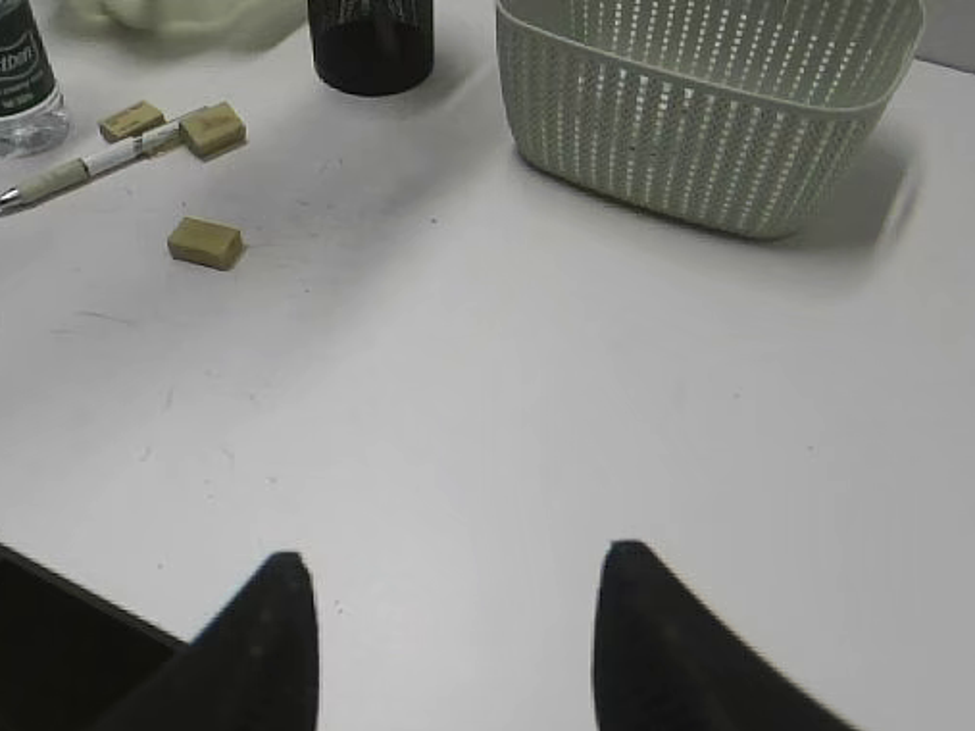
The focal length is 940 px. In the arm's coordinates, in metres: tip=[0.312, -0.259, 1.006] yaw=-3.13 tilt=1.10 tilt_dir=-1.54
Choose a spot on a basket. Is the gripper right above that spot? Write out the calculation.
Basket: at (706, 87)
Where the gripper would land: below the picture
Offset right in the picture ~ 0.118 m
Offset up in the picture ~ 0.343 m
Picture right, in the arm's axes = (cos(yaw), sin(yaw)) = (cos(-3.13), sin(-3.13)) = (-1.000, -0.012)
Picture up, in the arm's axes = (-sin(yaw), cos(yaw)) = (0.012, -1.000)
Move = offset right * picture right + offset up * picture up = 0.118 * (-1.000, -0.012) + 0.343 * (0.012, -1.000) = (-0.114, -0.344) m
New position = tip + move = (0.312, -0.259) + (-0.114, -0.344) = (0.198, -0.603) m
Length of the move = sqrt((-0.114)**2 + (-0.344)**2) = 0.362 m
Lined up (within 0.02 m)? 0.362 >= 0.02, so no
